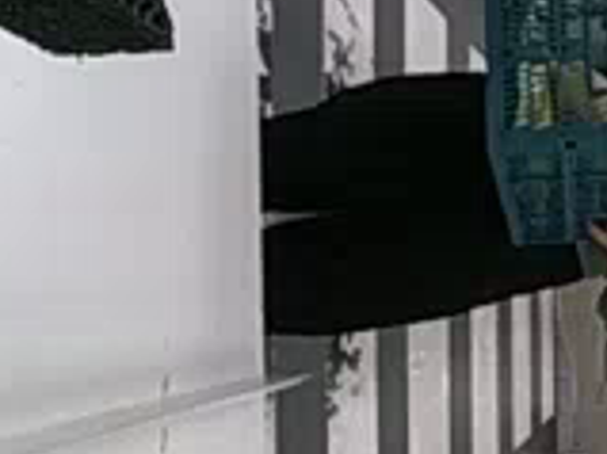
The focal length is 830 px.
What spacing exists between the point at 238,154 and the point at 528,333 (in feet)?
16.014

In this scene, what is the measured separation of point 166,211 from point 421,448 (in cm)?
292.1

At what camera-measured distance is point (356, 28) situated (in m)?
2.885

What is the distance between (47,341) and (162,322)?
110mm

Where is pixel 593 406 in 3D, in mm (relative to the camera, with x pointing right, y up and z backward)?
(2434, -1512, -6599)

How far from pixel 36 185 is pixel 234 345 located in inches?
9.39

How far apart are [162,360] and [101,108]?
180 mm

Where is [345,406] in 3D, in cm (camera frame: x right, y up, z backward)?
(14.1, -58.7, -270.1)

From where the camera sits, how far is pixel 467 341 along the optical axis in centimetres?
402.9

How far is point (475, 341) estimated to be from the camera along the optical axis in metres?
4.129

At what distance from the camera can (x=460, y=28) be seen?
4.047 metres

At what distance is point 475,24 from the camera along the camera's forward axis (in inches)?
169.10

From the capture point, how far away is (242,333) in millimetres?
731

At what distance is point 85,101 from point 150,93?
0.066 m

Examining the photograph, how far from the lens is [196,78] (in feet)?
2.274

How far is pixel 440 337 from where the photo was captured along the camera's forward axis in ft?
11.853

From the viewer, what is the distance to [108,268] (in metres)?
0.588

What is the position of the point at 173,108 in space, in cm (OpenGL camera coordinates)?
(-9.1, 8.7, -66.2)
